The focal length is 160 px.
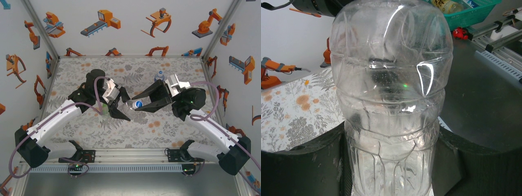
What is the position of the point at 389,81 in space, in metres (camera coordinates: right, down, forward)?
(0.000, -0.007, 0.069)

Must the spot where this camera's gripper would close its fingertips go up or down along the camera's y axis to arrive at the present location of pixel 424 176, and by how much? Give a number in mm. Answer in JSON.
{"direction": "down", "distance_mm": 27}

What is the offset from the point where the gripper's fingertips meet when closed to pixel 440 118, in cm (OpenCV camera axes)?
(15.7, 4.3, 34.8)

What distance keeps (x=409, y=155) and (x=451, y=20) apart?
0.783 meters

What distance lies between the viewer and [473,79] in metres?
0.587

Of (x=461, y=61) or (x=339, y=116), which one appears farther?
(x=461, y=61)

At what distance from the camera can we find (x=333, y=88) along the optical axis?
1.996 ft

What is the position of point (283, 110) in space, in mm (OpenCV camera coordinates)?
(-377, 43, 563)

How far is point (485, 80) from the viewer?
57.8 centimetres

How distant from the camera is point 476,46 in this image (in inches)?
27.83

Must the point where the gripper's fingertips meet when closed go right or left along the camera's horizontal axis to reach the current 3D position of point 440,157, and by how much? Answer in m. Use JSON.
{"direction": "right", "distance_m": 0.028}

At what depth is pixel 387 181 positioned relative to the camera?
0.288ft

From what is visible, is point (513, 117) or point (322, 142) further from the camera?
point (513, 117)

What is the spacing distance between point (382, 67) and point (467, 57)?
27.55 inches

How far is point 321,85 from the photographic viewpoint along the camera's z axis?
2.050 ft

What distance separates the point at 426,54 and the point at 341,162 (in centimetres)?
7.8

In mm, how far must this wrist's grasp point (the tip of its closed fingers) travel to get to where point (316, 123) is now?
445

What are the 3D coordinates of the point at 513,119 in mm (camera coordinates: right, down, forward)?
(373, 65, 475)

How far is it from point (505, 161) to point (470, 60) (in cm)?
70.3

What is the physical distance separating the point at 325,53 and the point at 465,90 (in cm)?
60.0

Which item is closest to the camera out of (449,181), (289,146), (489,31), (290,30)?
(449,181)

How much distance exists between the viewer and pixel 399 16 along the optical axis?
67mm

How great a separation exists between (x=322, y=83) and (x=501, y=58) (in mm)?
732

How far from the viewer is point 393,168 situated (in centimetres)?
8.4

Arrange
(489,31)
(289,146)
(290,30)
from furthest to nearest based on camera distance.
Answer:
(489,31) → (290,30) → (289,146)

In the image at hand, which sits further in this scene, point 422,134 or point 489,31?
point 489,31

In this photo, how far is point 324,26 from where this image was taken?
63.4 cm
